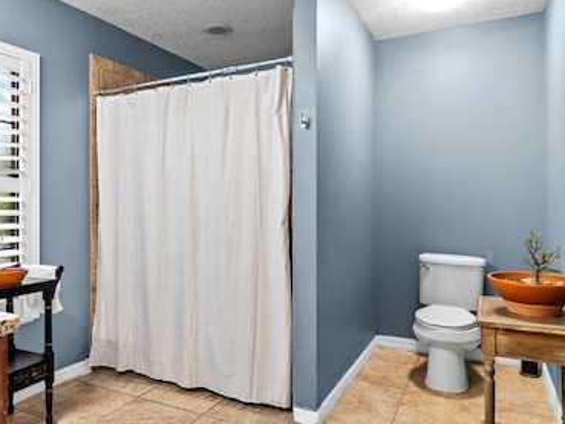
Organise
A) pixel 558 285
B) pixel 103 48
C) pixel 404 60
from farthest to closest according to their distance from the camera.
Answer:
pixel 404 60
pixel 103 48
pixel 558 285

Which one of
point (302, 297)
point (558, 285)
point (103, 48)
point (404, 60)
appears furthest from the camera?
point (404, 60)

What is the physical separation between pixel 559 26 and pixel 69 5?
2881 millimetres

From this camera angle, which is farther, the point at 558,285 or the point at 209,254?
the point at 209,254

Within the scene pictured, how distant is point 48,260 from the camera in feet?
9.14

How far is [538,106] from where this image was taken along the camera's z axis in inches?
137

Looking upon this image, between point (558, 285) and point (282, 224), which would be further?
point (282, 224)

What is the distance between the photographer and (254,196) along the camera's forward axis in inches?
106

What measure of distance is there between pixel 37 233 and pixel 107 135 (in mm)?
806

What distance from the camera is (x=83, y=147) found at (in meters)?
3.04

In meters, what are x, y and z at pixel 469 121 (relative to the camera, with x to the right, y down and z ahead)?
(1.35, -0.66, 3.64)

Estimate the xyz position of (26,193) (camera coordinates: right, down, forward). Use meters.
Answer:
(-1.53, -0.11, 2.62)

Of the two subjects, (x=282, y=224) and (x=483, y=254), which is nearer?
(x=282, y=224)

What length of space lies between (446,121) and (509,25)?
75 centimetres

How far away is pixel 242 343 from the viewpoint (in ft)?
8.91

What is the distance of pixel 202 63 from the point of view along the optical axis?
435 cm

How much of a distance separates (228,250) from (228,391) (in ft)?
2.74

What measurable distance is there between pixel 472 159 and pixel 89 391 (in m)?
3.10

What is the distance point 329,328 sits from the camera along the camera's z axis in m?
2.76

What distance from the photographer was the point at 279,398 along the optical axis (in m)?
2.62

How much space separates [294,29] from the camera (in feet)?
8.30

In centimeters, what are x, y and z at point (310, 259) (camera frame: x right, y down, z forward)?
(13, 25, 252)

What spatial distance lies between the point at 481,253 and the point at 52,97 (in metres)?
3.17
